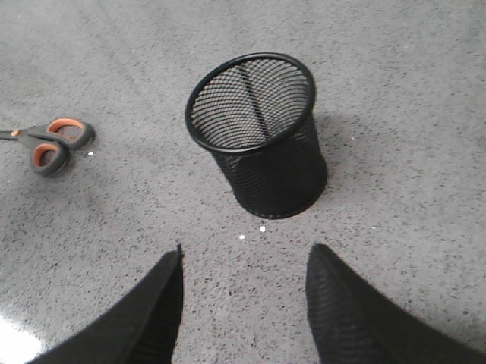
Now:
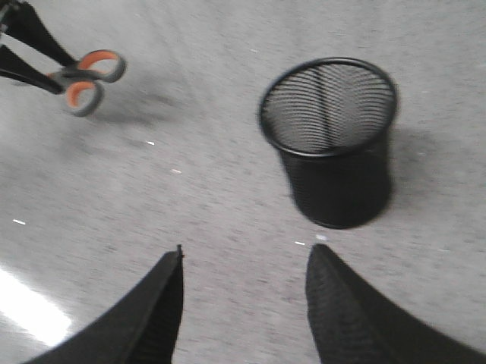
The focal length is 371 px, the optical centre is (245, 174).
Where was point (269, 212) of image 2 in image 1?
[212, 210]
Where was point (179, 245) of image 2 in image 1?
[125, 254]
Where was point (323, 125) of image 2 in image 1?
[254, 119]
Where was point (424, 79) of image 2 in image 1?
[353, 65]
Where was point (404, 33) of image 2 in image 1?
[333, 23]
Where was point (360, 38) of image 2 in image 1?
[292, 31]
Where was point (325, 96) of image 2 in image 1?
[252, 91]
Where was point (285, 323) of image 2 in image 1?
[231, 318]
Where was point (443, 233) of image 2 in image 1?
[374, 212]
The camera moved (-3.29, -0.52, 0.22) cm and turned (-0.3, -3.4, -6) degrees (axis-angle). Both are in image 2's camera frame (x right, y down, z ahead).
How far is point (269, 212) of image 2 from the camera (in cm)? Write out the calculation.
Same point in image 1: (212, 210)
Lens distortion: small
With the camera's turn undone = (212, 210) rotated by (0.3, 3.4, 6) degrees = (231, 205)
Parallax in x = 231 - 269 = -38 px
Pixels from centre = 231 - 245 = -14 px
Depth = (focal length * move right - pixels from centre * move ahead) / parallax = (371 * (-3.29) - (-14) * 0.22) / (-38) = (-1220.59 - (-3.08)) / (-38) = -1217.51 / (-38) = 32.0 cm
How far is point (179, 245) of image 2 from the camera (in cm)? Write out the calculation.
Same point in image 1: (125, 254)
Lens distortion: small
With the camera's turn undone = (125, 254) rotated by (0.3, 3.4, 6) degrees = (142, 239)
Parallax in x = 142 - 179 = -37 px
Pixels from centre = 142 - 245 = -103 px
Depth = (focal length * move right - pixels from centre * move ahead) / parallax = (371 * (-3.29) - (-103) * 0.22) / (-37) = (-1220.59 - (-22.66)) / (-37) = -1197.93 / (-37) = 32.4 cm
